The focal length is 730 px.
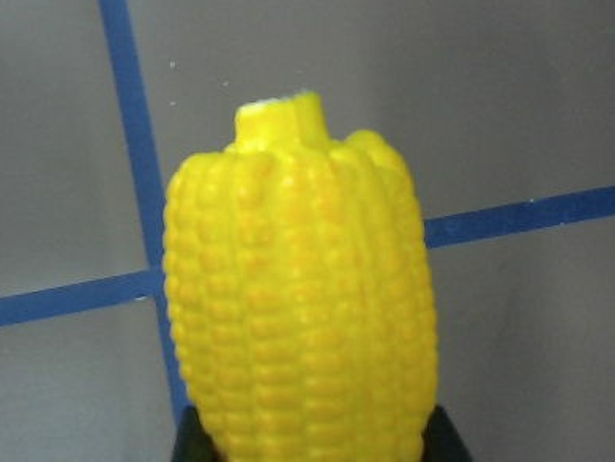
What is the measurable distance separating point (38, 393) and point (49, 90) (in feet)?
0.341

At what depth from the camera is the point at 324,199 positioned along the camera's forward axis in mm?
124

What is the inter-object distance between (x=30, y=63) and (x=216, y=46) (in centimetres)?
6.5

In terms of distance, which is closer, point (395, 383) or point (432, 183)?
point (395, 383)

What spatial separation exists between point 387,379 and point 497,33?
15.5cm

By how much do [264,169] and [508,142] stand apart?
0.459 ft

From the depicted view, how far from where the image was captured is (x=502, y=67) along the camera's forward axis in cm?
24.3

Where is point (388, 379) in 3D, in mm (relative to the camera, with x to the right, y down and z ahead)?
(14, 25, 128)

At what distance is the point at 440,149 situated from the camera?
0.244 metres

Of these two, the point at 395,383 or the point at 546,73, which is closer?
the point at 395,383

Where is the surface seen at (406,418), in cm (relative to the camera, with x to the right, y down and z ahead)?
(1.7, 3.3, 13.2)

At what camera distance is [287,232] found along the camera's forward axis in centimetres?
12.2

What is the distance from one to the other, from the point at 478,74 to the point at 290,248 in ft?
0.478

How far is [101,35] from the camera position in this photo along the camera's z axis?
244 millimetres

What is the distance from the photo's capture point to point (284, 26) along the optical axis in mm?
243

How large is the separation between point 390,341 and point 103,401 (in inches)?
5.98

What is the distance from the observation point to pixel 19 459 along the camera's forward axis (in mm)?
249

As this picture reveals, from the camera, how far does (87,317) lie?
0.811 feet

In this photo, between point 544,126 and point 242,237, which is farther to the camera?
point 544,126

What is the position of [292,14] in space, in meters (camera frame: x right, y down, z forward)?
(-0.005, -0.073, 0.243)

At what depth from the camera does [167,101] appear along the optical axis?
244 millimetres
